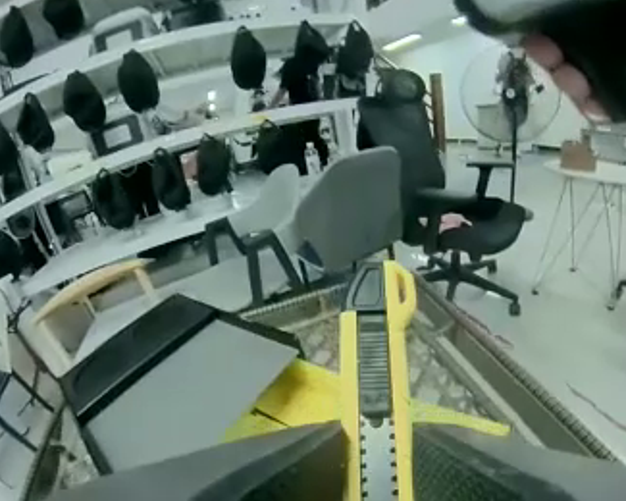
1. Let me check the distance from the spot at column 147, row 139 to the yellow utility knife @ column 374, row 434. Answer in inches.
About 61.9 in, straight-line.
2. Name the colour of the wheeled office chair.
Black
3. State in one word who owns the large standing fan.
Unknown
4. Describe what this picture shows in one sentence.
A gripper's dark jaws are at a yellow utility knife above a cluttered surface, with chairs, a large fan and white shelves hung with black bags in the bright room behind.
